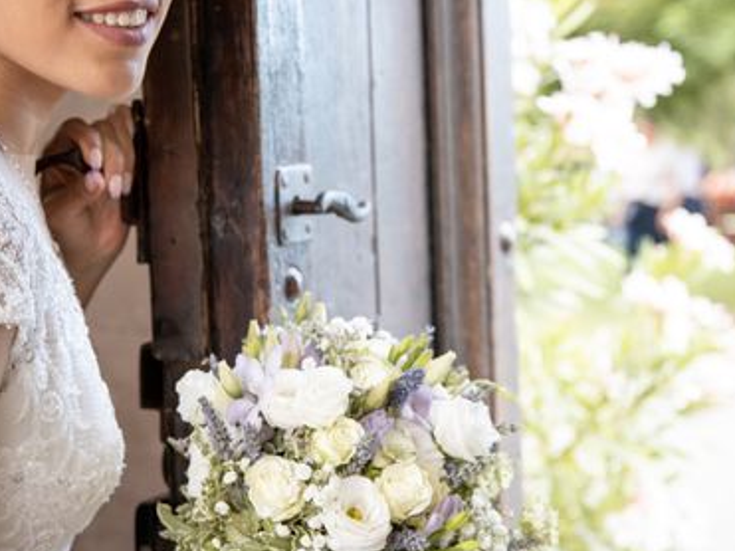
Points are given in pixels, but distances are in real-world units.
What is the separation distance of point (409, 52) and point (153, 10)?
0.98 metres

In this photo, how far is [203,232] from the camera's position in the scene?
7.60 feet

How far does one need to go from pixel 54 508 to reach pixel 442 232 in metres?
1.21

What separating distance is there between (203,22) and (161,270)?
408 mm

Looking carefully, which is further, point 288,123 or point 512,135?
point 512,135

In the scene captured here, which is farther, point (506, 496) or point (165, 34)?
point (506, 496)

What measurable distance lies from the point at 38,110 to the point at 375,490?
80cm

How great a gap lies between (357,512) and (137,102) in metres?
1.02

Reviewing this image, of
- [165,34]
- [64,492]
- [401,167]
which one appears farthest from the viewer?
[401,167]

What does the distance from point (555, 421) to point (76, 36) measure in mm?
2762

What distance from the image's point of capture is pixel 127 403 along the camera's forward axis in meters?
3.20

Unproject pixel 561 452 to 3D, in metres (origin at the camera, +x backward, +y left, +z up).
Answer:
(-4.31, -0.59, -0.54)

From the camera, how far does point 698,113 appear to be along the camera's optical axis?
22.1m

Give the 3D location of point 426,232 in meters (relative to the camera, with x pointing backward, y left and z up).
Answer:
(-2.91, -0.12, 0.09)

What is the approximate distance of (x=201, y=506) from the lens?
1.67m

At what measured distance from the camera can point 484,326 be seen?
2.98 metres

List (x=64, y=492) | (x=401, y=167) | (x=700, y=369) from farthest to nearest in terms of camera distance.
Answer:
(x=700, y=369) > (x=401, y=167) > (x=64, y=492)

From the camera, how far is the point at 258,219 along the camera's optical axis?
2.28 metres

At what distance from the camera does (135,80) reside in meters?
1.92

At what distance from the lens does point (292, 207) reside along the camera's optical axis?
234cm

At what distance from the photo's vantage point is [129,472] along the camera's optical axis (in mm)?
3181

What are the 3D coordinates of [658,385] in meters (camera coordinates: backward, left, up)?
(-4.28, -0.88, -0.33)

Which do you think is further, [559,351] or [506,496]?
[559,351]
